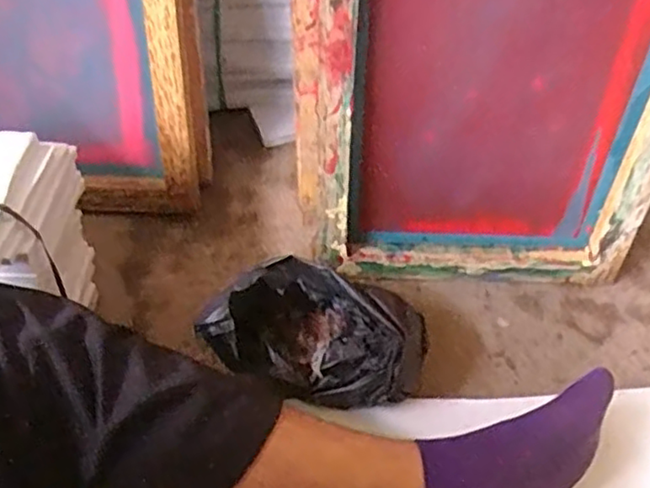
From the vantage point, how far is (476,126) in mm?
667

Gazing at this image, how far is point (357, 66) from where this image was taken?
608mm

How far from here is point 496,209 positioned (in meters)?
0.727

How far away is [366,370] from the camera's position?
2.089 ft

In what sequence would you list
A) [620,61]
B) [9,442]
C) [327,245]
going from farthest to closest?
[327,245], [620,61], [9,442]

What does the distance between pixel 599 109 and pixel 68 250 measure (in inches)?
21.43

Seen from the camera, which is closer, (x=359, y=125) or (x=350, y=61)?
(x=350, y=61)

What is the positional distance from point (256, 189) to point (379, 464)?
1.418ft

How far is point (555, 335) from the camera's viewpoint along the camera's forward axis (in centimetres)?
72.9

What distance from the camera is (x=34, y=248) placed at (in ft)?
1.882

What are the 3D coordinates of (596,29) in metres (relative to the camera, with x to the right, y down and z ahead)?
(0.243, -0.192, 0.582)

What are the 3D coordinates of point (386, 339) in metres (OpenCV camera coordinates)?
(0.060, 0.093, 0.633)

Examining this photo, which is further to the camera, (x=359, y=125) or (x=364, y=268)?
(x=364, y=268)

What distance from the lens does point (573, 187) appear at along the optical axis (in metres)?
0.700

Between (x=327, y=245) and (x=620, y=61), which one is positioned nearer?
(x=620, y=61)

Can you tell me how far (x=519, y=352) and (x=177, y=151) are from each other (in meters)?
0.462

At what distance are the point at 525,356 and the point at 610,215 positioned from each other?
0.591ft

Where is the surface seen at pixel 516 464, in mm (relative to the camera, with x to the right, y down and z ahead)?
(167, 192, 567)

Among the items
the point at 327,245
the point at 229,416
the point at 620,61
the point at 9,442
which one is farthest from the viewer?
the point at 327,245

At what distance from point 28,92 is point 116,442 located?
1.751 ft

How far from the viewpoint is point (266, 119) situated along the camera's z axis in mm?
966

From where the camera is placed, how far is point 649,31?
57.9cm

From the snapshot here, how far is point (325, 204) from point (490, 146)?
0.185 metres
